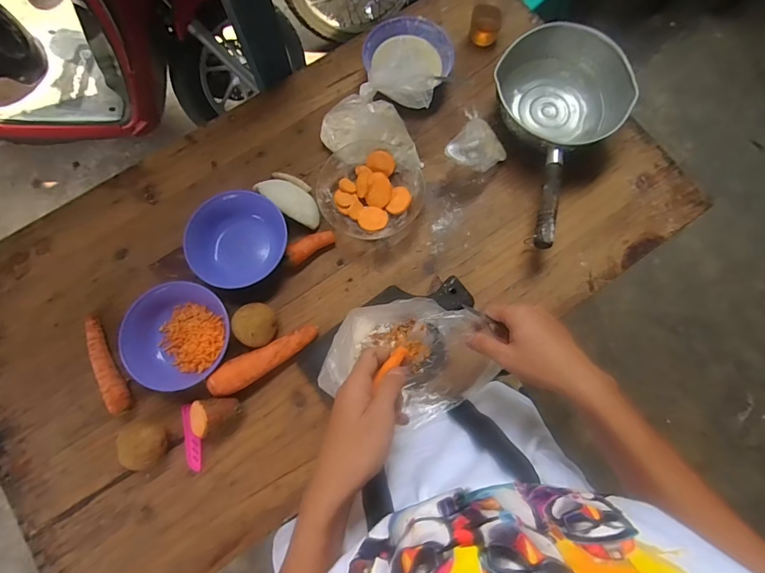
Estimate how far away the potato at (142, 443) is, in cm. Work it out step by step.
Edge pixels: (115, 446), (167, 446)
Physical size ≈ 6.9 cm
Apparent size = 167 − 115 = 52 px
Focal length ≈ 410 px
Depth = focal length × physical size ÷ apparent size = 410 × 6.9 ÷ 52 = 54.4 cm
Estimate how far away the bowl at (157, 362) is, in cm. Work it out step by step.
Edge pixels: (117, 336), (229, 336)
Physical size ≈ 15.8 cm
Apparent size = 229 − 117 = 112 px
Depth = focal length × physical size ÷ apparent size = 410 × 15.8 ÷ 112 = 57.8 cm
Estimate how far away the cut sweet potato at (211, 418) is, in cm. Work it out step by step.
Edge pixels: (192, 432), (237, 399)
Physical size ≈ 7.6 cm
Apparent size = √((237 − 192)² + (432 − 399)²) = 56 px
Depth = focal length × physical size ÷ apparent size = 410 × 7.6 ÷ 56 = 55.6 cm
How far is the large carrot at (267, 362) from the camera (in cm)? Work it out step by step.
Edge pixels: (208, 389), (318, 333)
Physical size ≈ 17.3 cm
Apparent size = √((318 − 208)² + (389 − 333)²) = 123 px
Depth = focal length × physical size ÷ apparent size = 410 × 17.3 ÷ 123 = 57.7 cm
